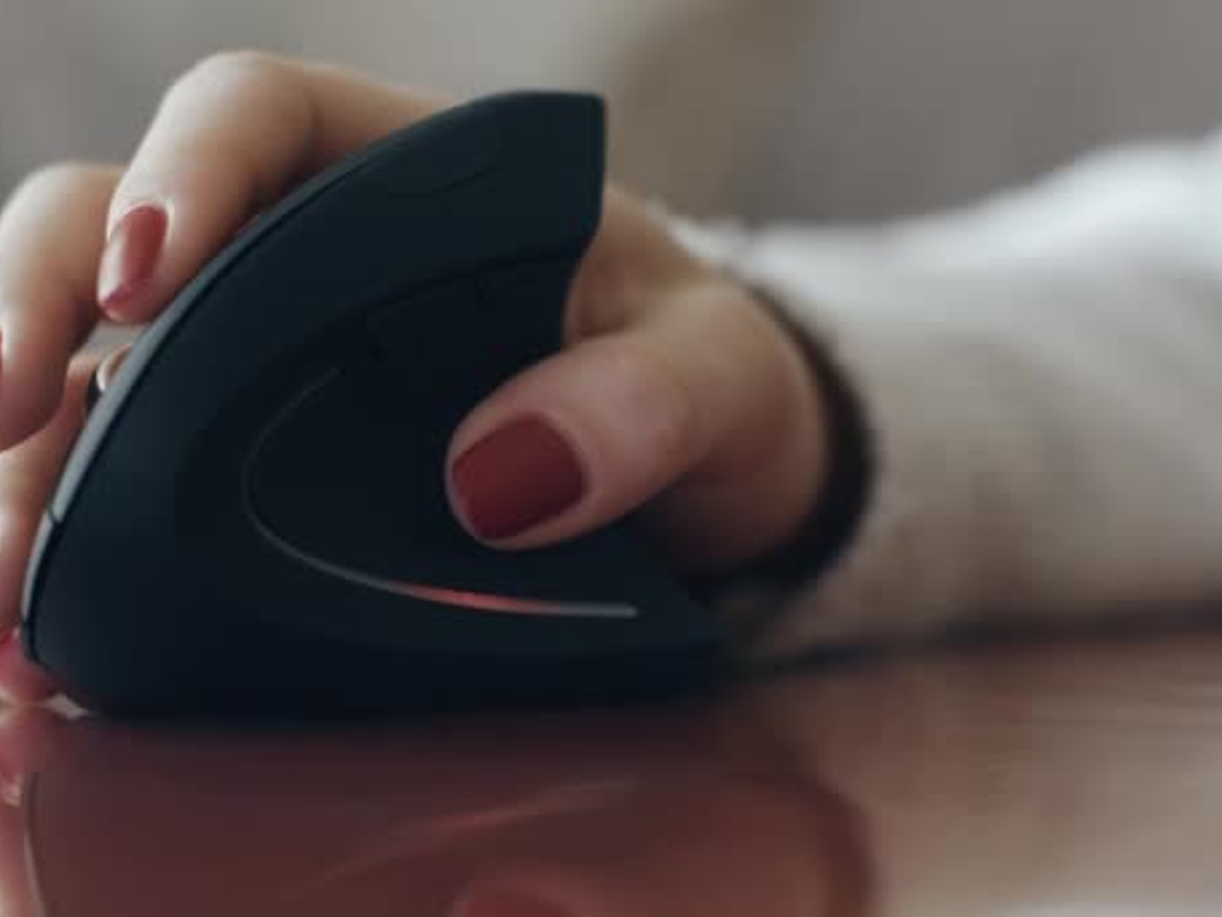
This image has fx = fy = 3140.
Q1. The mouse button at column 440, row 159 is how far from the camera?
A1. Around 34.7 centimeters.

